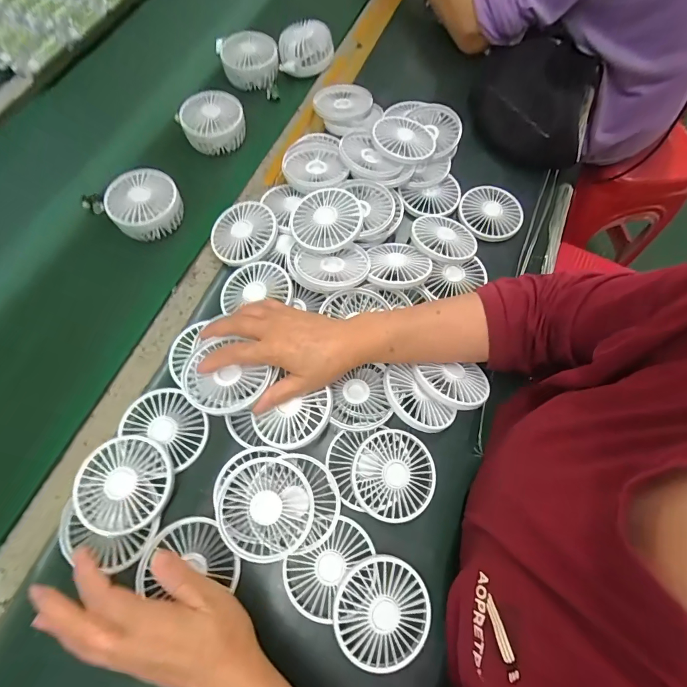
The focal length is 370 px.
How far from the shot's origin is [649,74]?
2.122ft

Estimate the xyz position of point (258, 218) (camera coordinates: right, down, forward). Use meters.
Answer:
(-0.107, -0.157, 0.464)

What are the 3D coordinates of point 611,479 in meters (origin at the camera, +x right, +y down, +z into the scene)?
(0.153, 0.078, 0.211)

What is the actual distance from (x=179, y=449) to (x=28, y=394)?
44.0 cm

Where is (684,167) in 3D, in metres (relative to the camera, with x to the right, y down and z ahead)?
(0.867, -0.448, 0.938)

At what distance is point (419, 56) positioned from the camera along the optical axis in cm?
62.2

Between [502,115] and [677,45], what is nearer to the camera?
[502,115]

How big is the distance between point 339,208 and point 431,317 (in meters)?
0.176

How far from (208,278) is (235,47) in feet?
1.378

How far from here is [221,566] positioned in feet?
1.137

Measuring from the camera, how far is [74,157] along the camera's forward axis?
2.197ft

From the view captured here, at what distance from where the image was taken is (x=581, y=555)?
19.7 centimetres

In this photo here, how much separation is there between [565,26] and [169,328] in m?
0.753

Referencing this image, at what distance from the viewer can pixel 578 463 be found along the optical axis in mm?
234

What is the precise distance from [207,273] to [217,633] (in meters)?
0.366

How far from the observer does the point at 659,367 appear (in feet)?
0.745

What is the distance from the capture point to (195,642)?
26.5cm

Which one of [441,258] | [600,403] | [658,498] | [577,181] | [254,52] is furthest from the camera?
[577,181]

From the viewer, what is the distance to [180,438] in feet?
1.252

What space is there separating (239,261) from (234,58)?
372 mm

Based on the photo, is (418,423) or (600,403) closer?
(600,403)

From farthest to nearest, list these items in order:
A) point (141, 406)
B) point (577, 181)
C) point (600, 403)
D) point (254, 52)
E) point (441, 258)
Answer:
1. point (577, 181)
2. point (254, 52)
3. point (441, 258)
4. point (141, 406)
5. point (600, 403)
